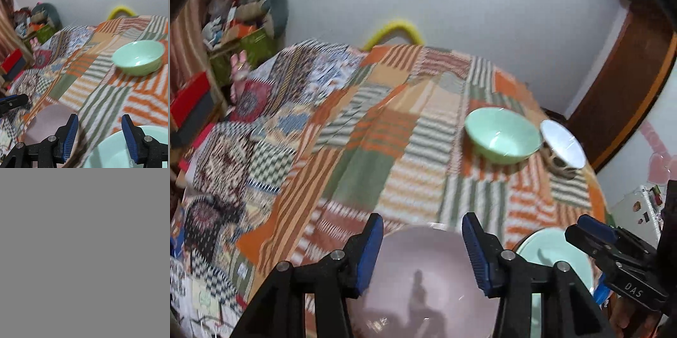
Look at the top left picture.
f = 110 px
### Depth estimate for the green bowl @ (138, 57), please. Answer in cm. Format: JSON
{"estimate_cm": 29.9}

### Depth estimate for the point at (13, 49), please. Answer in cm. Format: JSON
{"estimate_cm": 141.0}

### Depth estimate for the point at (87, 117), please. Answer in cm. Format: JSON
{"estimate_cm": 25.1}

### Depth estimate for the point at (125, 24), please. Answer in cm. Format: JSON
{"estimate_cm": 61.0}

